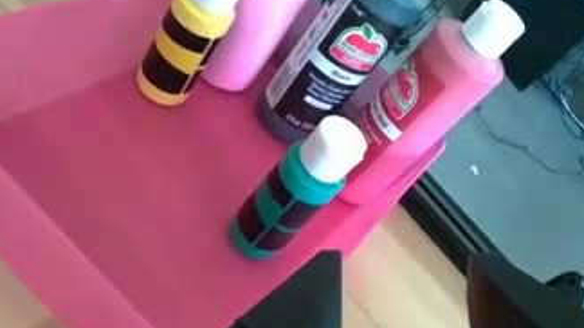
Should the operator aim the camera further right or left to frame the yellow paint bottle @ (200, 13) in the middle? Left.
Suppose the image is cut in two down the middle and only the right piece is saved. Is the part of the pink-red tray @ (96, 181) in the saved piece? No.
